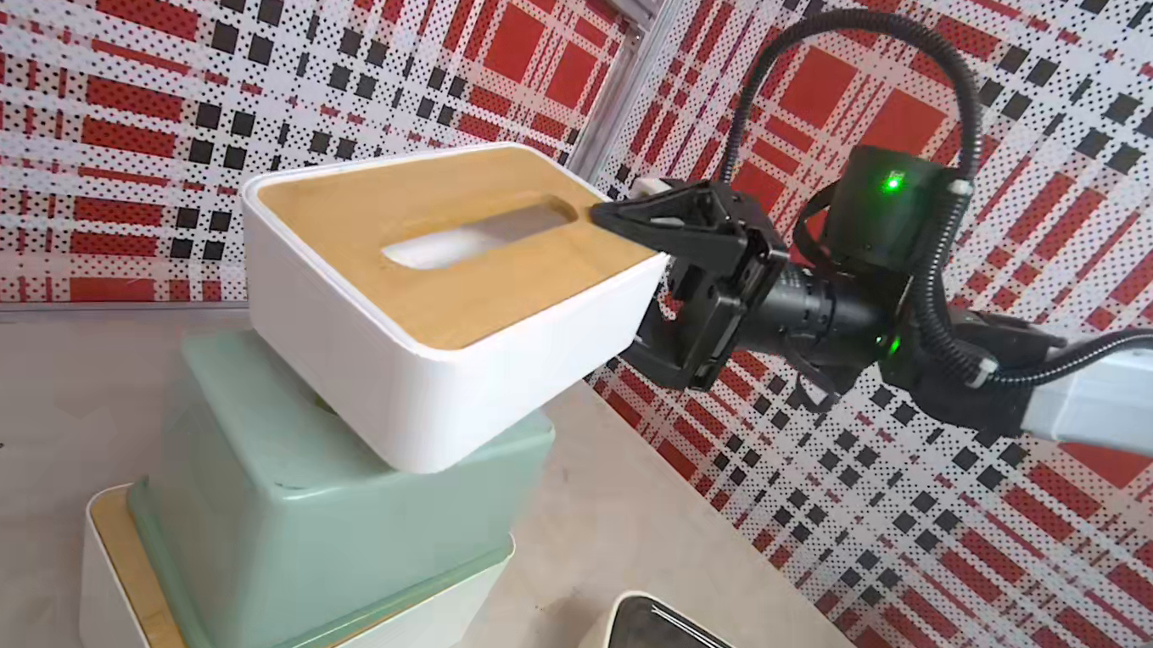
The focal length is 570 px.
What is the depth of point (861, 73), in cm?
68.1
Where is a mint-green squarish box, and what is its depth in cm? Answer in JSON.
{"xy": [294, 539], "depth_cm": 22.9}
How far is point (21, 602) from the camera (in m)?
0.320
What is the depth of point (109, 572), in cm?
26.5
